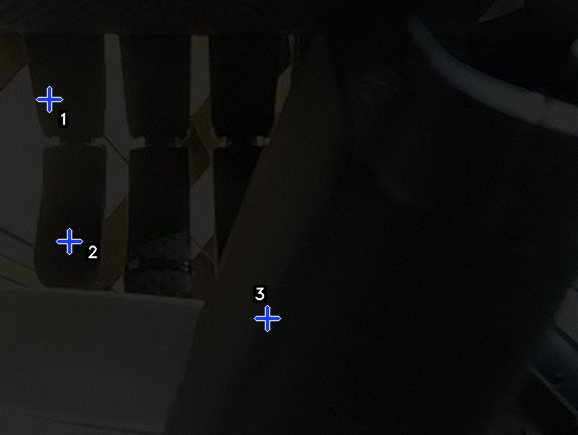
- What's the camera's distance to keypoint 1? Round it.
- 12 cm
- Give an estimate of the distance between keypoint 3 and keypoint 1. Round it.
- 9 cm
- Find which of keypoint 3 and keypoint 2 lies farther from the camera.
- Keypoint 2
